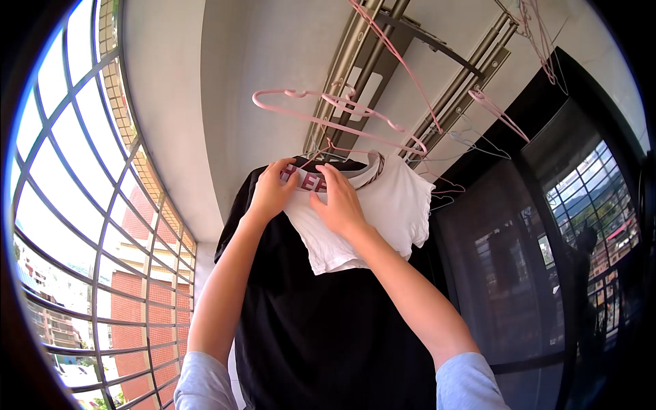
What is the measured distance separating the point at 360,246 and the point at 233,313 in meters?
0.23

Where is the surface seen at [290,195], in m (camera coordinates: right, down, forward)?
(-0.091, -0.017, 0.415)

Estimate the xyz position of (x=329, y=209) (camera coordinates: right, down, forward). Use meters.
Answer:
(-0.011, 0.010, 0.384)

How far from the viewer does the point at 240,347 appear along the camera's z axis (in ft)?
1.04

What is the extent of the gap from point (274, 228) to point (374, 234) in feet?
0.69

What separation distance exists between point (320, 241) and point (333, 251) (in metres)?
0.03

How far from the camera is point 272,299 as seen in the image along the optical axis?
1.204ft

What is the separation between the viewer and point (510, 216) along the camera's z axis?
142.8 centimetres

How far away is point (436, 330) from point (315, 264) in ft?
0.76

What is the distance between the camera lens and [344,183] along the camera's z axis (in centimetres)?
41.6

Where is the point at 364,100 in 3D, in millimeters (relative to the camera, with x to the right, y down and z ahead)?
(137, -500, 921)

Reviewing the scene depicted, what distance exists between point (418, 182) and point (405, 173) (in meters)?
0.05

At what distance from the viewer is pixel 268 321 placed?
0.36 metres

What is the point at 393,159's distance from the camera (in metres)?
0.59

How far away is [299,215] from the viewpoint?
41.7 cm

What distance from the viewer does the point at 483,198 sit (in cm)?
122.8

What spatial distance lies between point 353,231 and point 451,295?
118.2 centimetres

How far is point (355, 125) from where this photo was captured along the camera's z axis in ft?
3.75
